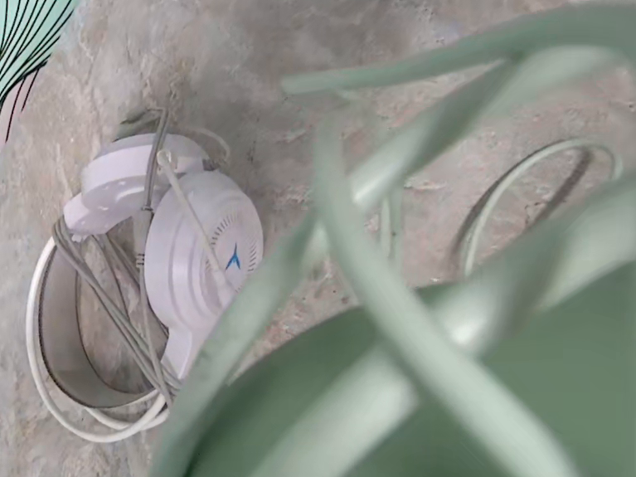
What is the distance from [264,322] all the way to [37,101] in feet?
1.781

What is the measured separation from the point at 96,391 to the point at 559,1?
1.249ft

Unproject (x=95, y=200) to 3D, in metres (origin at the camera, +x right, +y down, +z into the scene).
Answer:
(-0.154, -0.025, 0.366)

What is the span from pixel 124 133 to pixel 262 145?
0.140 meters

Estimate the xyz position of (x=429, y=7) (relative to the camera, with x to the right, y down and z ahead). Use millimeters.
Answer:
(64, -136, 398)

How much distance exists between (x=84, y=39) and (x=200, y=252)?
31.5cm

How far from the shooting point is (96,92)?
49.5 cm

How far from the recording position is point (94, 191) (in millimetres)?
353

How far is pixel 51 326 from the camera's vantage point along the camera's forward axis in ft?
1.357

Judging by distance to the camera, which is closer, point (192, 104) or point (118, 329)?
point (118, 329)

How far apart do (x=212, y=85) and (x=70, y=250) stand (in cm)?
16.8

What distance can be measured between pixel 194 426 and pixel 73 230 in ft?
1.227

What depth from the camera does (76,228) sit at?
411 millimetres

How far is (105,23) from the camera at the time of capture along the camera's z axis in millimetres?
509

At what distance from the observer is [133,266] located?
44.1 centimetres

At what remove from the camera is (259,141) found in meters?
0.423

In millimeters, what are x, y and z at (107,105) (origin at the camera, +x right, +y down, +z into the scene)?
(-193, -115, 488)

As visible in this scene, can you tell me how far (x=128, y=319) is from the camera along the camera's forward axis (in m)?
0.431

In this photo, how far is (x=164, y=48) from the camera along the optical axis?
0.475 meters
